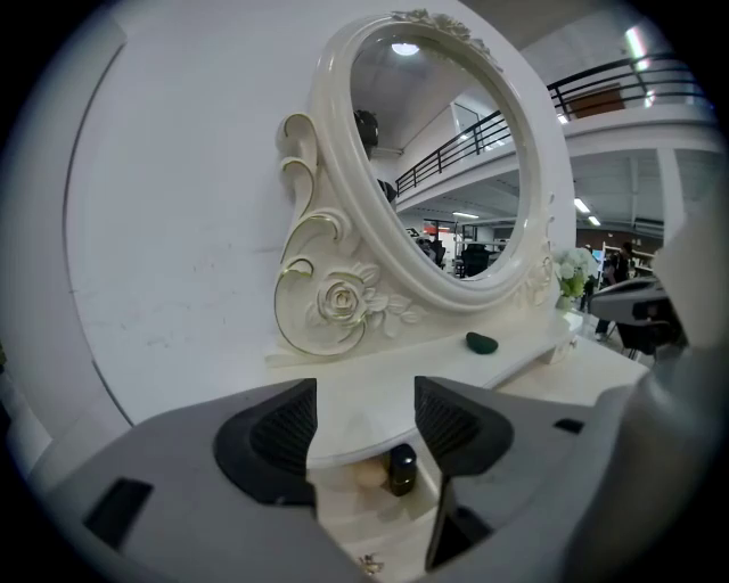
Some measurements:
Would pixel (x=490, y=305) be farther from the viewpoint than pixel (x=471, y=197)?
no
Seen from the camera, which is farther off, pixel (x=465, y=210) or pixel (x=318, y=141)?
pixel (x=465, y=210)
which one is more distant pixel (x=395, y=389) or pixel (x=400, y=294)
pixel (x=400, y=294)
